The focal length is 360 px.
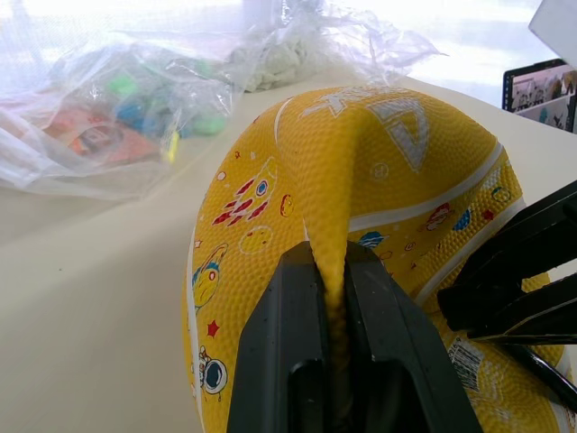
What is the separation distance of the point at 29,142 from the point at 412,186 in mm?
332

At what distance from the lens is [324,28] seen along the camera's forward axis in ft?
1.825

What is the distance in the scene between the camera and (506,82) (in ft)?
2.428

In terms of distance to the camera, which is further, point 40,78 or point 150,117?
point 40,78

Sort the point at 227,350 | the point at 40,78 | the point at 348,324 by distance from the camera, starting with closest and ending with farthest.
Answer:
the point at 348,324 → the point at 227,350 → the point at 40,78

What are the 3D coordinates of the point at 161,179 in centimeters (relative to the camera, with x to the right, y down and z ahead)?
(-11.5, -3.3, 32.1)

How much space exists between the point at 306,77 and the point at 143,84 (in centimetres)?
26.1

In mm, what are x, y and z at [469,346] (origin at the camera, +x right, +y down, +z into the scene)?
(69, 50, 135)

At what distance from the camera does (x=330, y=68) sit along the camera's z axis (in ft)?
1.805

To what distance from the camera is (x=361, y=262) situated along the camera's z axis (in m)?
0.076

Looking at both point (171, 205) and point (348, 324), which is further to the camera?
point (171, 205)

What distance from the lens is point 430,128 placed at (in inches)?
4.11

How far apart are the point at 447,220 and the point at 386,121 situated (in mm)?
57

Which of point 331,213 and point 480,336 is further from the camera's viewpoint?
point 480,336

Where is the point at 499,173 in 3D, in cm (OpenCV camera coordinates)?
(8.2, -1.6, 13.8)

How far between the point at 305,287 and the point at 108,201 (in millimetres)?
277

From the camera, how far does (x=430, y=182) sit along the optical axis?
0.363ft

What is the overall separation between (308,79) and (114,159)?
1.117 feet

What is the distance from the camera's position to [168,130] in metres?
0.356

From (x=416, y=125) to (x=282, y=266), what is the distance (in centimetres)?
5.7

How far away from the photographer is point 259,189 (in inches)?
5.31

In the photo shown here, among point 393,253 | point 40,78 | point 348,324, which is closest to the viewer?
point 348,324

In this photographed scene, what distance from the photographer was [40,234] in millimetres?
268
